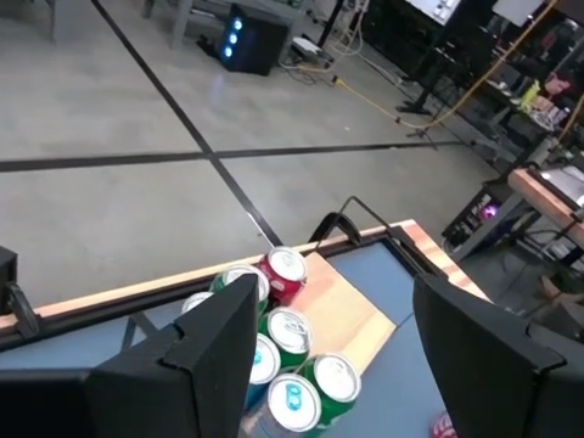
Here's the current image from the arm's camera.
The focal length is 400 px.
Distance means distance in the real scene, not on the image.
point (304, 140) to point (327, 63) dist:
1.44 m
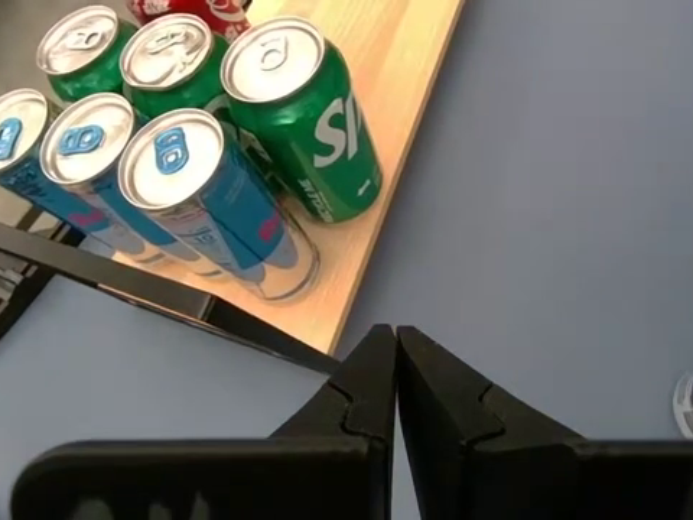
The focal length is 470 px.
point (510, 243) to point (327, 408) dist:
0.30 m
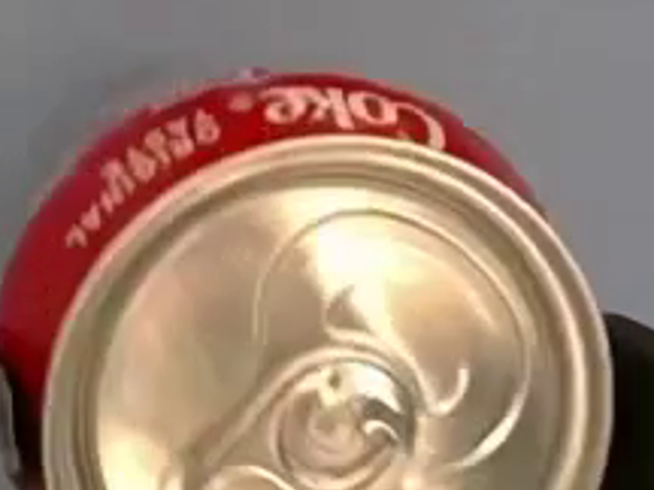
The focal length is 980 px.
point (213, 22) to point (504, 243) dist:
0.13 m
